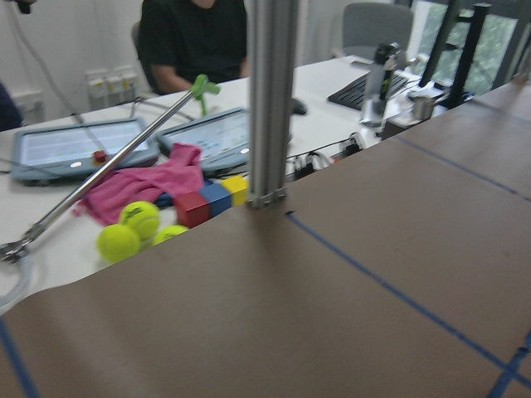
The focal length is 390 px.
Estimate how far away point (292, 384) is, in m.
0.391
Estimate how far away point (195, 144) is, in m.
0.915
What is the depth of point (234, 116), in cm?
106.0
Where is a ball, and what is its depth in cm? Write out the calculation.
Position in the image: (138, 215)
Edges: (126, 205), (156, 229)
Apparent size = √((156 − 126)² + (229 − 205)²) = 38 px
Physical size ≈ 6.4 cm
Distance from the camera = focal length × physical size / apparent size = 390 × 6.4 / 38 = 65.7 cm
